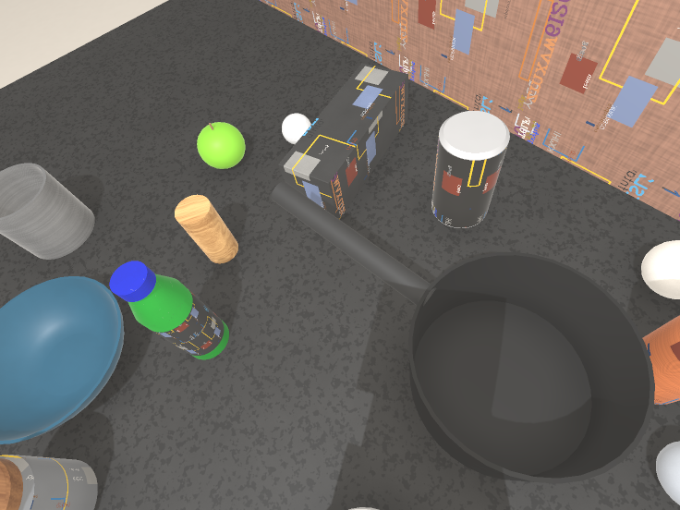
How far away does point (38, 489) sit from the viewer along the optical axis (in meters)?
0.31

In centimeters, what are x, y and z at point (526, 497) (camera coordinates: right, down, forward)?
(15.4, 20.0, 32.3)

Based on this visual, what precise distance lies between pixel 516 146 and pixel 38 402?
632mm

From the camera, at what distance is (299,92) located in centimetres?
62.8

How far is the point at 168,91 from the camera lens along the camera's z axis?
67.7cm

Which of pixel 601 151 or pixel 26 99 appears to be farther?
pixel 26 99

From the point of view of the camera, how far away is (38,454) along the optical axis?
39.7 cm

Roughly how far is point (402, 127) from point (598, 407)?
40.7cm

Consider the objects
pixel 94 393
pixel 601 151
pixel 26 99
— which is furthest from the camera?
pixel 26 99

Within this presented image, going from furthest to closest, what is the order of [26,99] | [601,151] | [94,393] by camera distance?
[26,99] → [601,151] → [94,393]

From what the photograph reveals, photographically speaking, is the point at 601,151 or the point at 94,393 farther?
the point at 601,151

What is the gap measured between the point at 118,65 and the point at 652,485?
964 mm

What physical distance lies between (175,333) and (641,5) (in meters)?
0.57

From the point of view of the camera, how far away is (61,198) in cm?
49.0

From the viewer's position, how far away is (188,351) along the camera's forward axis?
15.63 inches

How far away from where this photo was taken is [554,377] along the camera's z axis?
362 mm

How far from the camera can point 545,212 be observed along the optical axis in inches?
17.90

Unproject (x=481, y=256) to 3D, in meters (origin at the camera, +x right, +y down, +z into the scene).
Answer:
(0.122, 0.001, 0.333)

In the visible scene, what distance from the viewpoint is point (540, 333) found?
0.38m

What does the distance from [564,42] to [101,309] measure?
63.9cm

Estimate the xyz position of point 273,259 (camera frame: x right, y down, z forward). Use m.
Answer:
(-0.079, 0.005, 0.474)

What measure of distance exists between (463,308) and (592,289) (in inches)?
4.89
